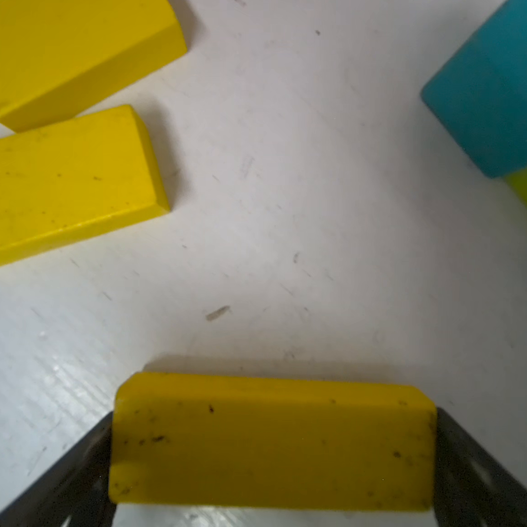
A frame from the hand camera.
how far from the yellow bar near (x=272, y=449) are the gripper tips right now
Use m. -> 0.018 m
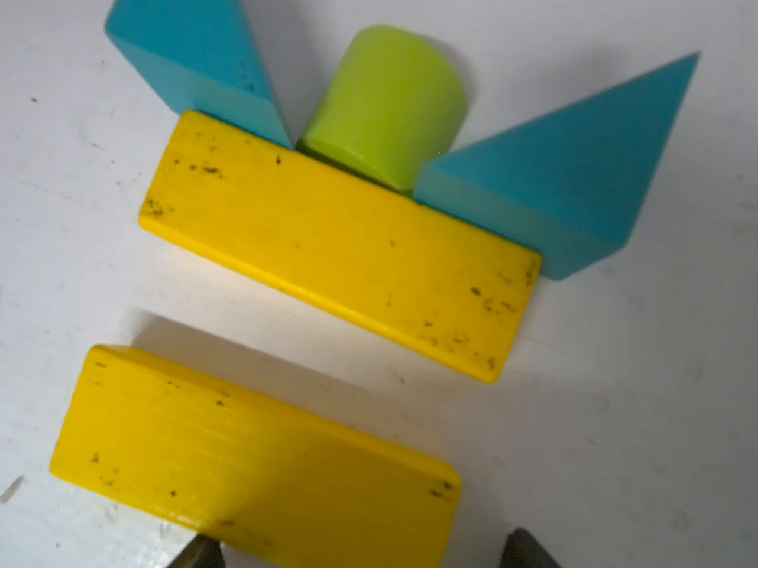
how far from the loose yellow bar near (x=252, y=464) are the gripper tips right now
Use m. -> 0.034 m
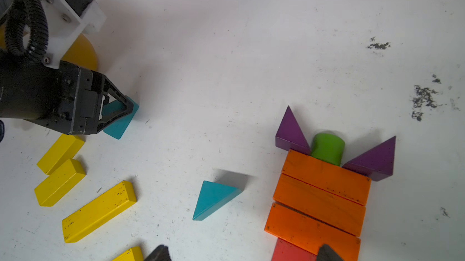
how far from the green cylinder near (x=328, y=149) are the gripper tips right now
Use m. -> 0.162 m
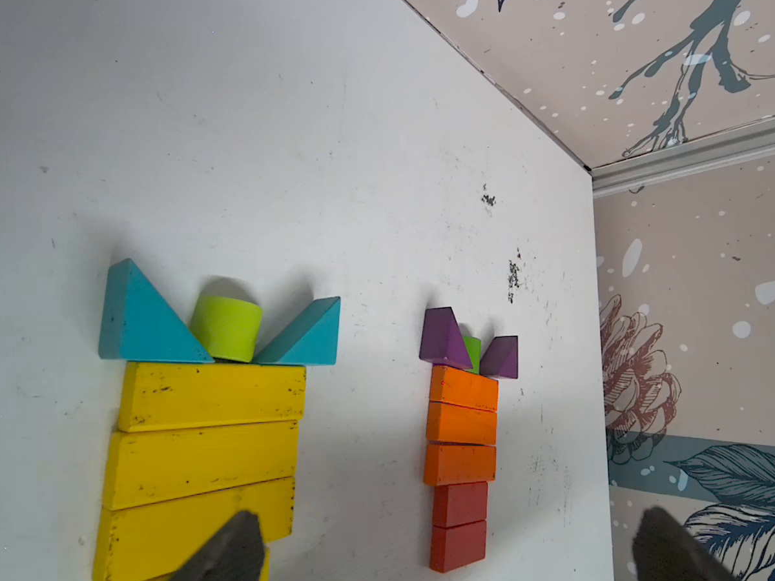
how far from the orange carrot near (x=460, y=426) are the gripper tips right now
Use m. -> 0.297 m
